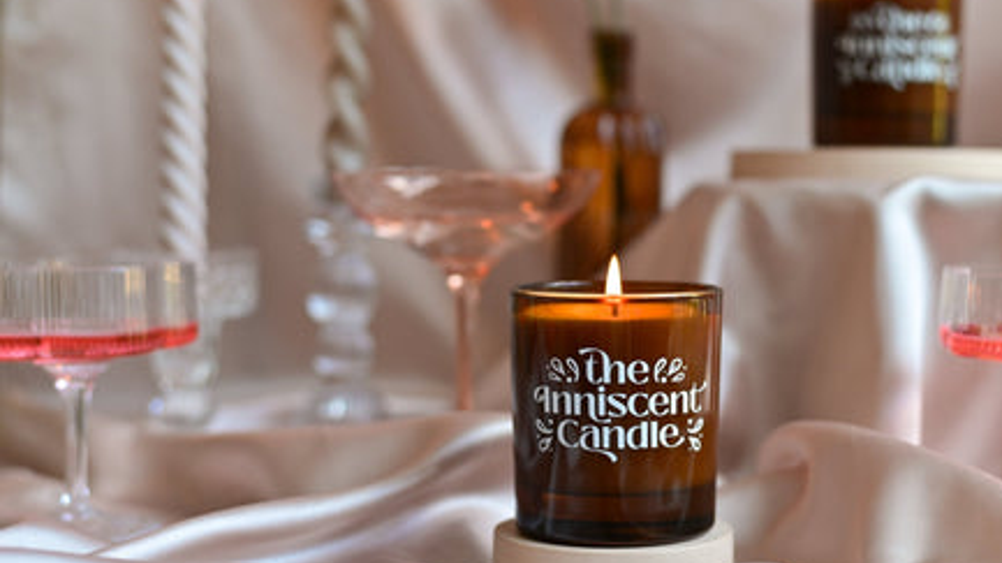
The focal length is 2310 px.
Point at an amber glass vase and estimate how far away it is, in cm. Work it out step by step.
Location: (614, 163)
Opposite edges: (598, 274), (623, 31)
Apparent size = √((623 − 598)² + (274 − 31)²) = 244 px
Real size ≈ 13.1 cm
Distance from the camera = focal length × real size / apparent size = 2310 × 13.1 / 244 = 124.0 cm
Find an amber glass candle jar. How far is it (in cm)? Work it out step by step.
Location: (616, 411)
Opposite edges: (609, 545), (625, 283)
Apparent size = √((625 − 609)² + (545 − 283)²) = 262 px
Real size ≈ 9.8 cm
Distance from the camera = focal length × real size / apparent size = 2310 × 9.8 / 262 = 86.4 cm
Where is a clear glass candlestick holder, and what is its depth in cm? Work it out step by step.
Location: (343, 318)
Opposite edges: (336, 202), (345, 420)
Apparent size = √((345 − 336)² + (420 − 202)²) = 218 px
Real size ≈ 11.3 cm
Distance from the camera = focal length × real size / apparent size = 2310 × 11.3 / 218 = 119.7 cm
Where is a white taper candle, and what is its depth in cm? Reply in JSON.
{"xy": [183, 91], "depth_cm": 114.4}
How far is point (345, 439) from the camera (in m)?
0.997
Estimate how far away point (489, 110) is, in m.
1.358
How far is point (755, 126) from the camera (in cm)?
133.3
